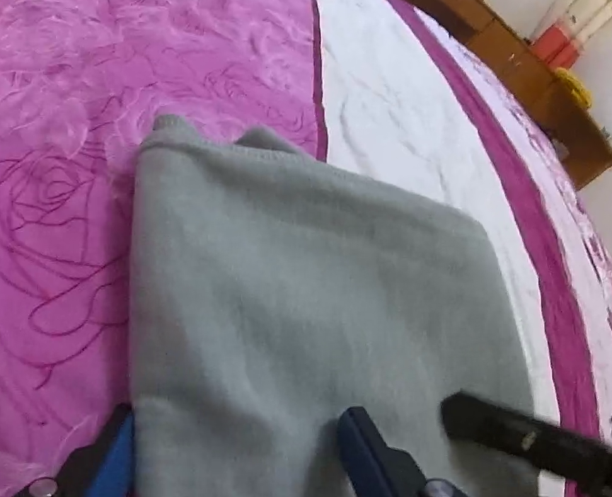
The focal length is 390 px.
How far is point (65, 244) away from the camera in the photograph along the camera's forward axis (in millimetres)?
117

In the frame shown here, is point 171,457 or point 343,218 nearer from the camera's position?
point 171,457

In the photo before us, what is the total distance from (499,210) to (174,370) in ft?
1.330

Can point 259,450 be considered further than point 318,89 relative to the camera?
No

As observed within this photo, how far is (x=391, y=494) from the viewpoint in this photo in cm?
7.3

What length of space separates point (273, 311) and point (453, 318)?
3.33 inches

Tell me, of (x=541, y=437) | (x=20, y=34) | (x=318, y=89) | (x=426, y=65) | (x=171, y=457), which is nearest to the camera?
(x=171, y=457)

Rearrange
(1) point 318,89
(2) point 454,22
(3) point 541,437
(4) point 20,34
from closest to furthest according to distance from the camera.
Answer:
1. (3) point 541,437
2. (4) point 20,34
3. (1) point 318,89
4. (2) point 454,22

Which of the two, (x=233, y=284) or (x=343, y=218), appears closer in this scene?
(x=233, y=284)

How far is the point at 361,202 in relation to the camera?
0.157 metres

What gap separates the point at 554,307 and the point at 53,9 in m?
0.544

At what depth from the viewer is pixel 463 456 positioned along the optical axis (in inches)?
5.30

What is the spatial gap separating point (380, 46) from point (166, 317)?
54.7cm

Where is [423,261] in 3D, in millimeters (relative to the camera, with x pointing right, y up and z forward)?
(51, -4, 162)

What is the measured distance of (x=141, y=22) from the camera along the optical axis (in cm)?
23.9

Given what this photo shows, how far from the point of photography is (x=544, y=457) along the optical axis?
0.369 ft

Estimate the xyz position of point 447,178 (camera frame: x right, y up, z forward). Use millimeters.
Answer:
(138, 70, 354)

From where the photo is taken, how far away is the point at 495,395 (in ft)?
0.500

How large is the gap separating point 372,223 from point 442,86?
54.5cm

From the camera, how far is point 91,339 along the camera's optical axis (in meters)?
0.105

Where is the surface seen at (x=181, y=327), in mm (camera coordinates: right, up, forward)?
(-36, -23, 105)

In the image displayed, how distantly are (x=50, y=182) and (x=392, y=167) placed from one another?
239 mm

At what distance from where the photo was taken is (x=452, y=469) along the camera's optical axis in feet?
0.427
